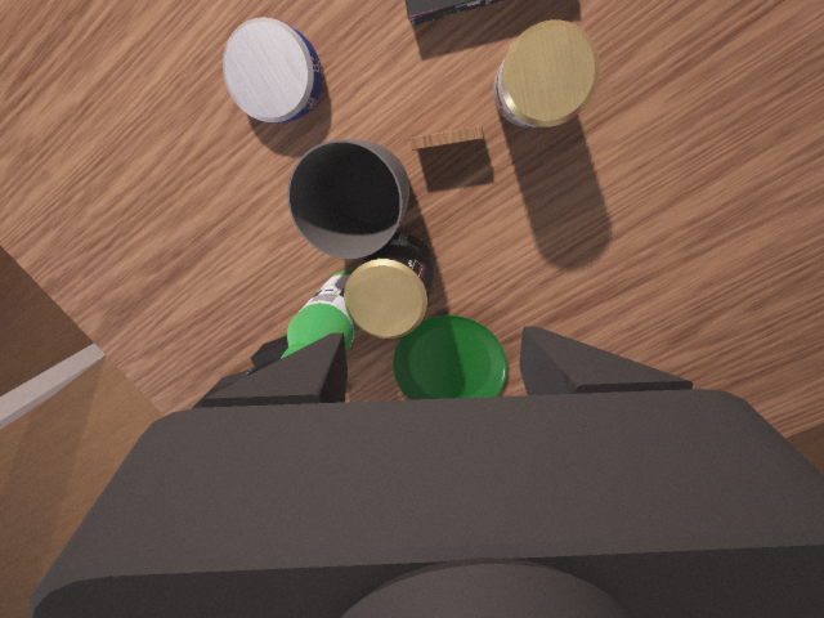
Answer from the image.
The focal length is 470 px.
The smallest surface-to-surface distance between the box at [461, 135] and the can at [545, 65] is 2.0 cm.
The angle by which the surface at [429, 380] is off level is 0°.
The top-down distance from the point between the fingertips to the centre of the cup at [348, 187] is 9.1 cm.
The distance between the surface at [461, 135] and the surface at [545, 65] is 11.0 cm.
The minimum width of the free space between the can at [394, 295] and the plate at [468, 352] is 2.5 cm.
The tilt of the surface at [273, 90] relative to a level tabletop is 0°.
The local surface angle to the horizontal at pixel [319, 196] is 84°.
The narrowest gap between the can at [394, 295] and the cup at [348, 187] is 0.6 cm.
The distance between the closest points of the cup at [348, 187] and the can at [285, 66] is 4.7 cm.
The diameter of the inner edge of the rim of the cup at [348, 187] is 9.2 cm.
